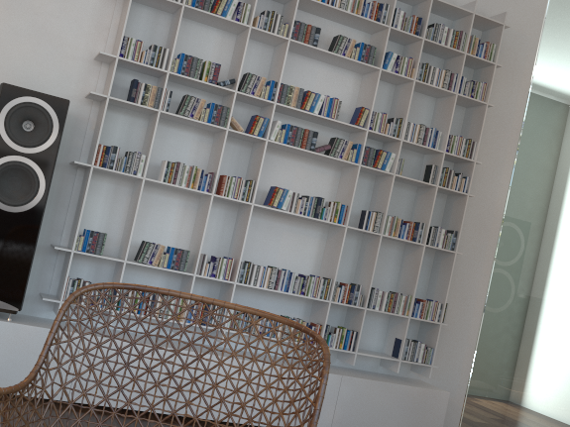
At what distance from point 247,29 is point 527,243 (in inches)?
93.6

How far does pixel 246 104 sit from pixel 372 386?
1.59m

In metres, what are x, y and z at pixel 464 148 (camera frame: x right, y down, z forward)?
(0.98, -0.36, 4.76)

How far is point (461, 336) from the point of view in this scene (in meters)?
5.02

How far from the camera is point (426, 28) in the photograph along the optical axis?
465cm

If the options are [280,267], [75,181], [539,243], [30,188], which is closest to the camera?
[539,243]

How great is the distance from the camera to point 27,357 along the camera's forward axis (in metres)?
3.93

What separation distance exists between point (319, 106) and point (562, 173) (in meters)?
2.29

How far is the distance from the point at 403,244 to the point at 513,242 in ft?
7.97

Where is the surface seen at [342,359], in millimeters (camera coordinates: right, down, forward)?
(310, 785, 4698)

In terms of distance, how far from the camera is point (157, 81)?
443cm

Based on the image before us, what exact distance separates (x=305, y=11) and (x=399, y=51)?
1.91 feet

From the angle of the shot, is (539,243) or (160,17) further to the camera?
(160,17)

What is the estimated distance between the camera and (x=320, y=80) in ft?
15.4

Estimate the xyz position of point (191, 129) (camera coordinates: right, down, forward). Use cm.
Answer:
(-46, -42, 449)

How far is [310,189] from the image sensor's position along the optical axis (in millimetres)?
4703

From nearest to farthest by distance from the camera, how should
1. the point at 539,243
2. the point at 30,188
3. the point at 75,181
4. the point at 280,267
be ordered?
the point at 539,243, the point at 30,188, the point at 75,181, the point at 280,267

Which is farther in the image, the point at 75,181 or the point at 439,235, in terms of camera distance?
the point at 439,235

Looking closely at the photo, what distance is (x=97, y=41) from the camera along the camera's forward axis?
434cm

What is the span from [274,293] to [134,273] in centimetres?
73

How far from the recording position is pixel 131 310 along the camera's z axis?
86.0 inches

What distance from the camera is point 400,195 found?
16.0 ft

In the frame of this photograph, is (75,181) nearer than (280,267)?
Yes
